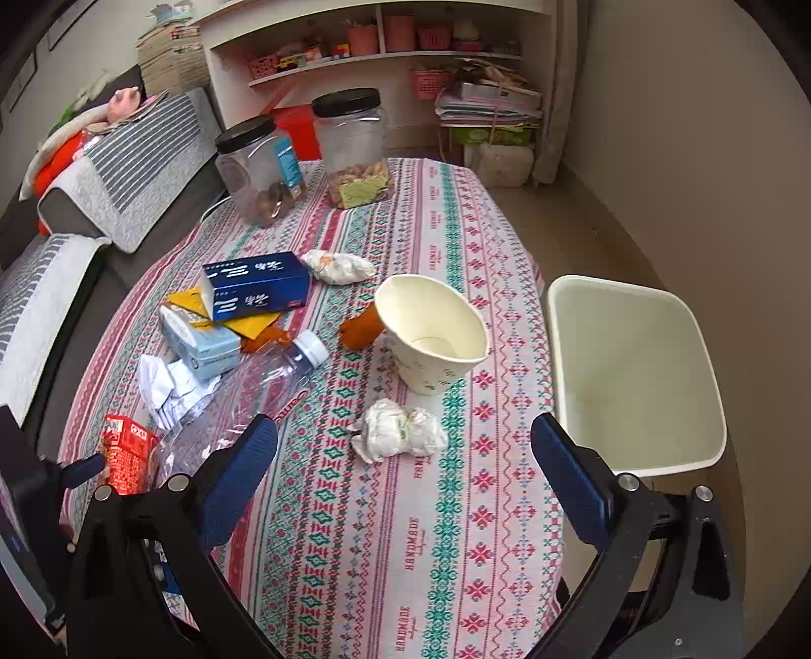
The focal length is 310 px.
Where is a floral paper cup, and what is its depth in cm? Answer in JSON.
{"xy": [431, 335], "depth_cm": 21.1}
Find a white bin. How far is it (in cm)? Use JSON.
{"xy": [634, 370], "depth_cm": 36.2}
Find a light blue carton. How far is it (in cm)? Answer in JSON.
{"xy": [198, 340], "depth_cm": 23.7}
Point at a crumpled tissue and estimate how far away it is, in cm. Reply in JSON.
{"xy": [401, 429], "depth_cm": 20.8}
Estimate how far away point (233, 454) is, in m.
0.078
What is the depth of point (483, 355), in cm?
18.6
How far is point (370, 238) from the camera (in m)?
0.380
